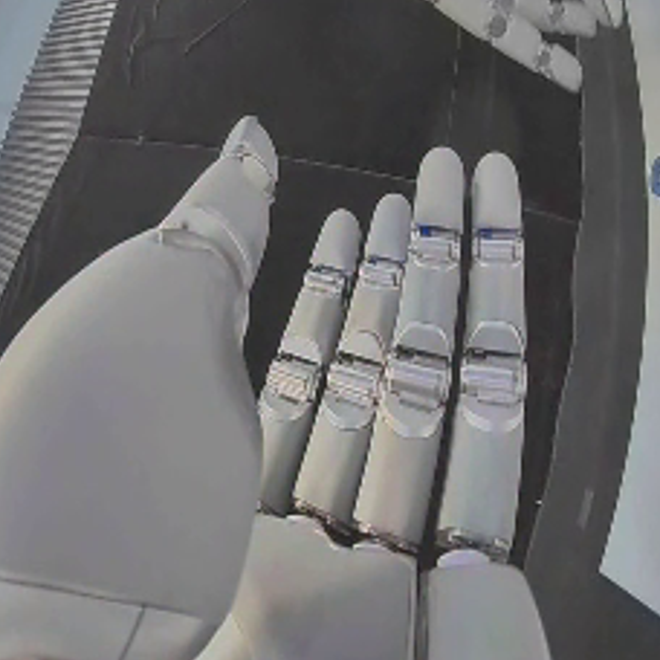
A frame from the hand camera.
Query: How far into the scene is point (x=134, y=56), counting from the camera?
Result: ~90.8 cm
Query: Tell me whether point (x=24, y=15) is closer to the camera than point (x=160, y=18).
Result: no
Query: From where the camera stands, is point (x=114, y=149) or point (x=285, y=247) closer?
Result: point (x=285, y=247)
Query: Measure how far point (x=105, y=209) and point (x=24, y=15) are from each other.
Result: ~116.4 cm
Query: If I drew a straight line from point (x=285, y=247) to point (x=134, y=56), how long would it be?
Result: ~69.7 cm
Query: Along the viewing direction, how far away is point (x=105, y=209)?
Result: ~83.9 cm
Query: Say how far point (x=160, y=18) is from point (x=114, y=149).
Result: ~36.4 cm
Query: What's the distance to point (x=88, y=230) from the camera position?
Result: ~83.8 cm
